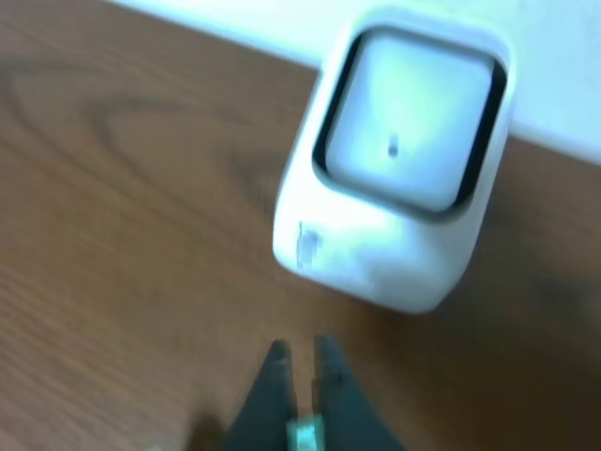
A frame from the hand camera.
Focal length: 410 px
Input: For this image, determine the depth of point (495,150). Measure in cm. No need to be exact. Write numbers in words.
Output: seventeen centimetres
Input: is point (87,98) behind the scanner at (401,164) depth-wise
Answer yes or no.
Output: yes
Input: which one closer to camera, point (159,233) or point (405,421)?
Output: point (405,421)
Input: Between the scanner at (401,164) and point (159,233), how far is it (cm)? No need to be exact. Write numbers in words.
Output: fourteen centimetres
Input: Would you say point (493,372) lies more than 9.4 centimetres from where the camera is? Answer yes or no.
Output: yes
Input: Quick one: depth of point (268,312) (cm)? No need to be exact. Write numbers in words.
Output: twenty-two centimetres
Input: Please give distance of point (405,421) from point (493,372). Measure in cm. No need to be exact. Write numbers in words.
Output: five centimetres
